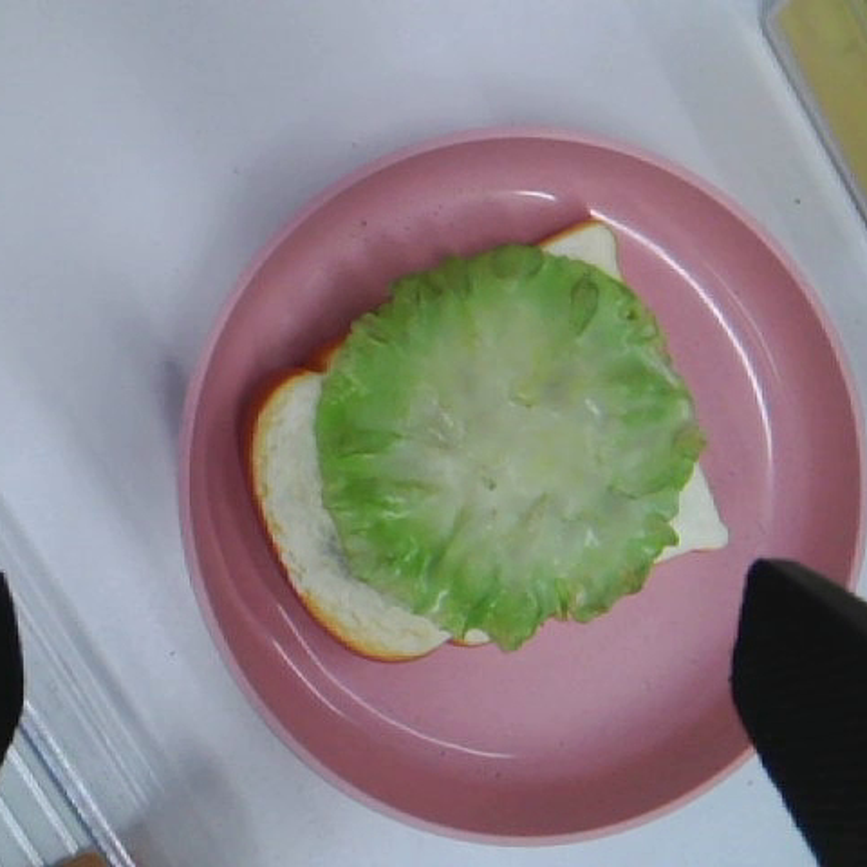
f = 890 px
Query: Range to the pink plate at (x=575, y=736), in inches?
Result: The depth is 11.4 inches.
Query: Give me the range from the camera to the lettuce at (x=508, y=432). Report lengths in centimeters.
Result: Roughly 26.0 centimeters.
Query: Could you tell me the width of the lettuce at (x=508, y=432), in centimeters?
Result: 11.2 centimeters wide.
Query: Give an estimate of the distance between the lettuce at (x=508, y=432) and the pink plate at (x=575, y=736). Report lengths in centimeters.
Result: Looks like 10.6 centimeters.
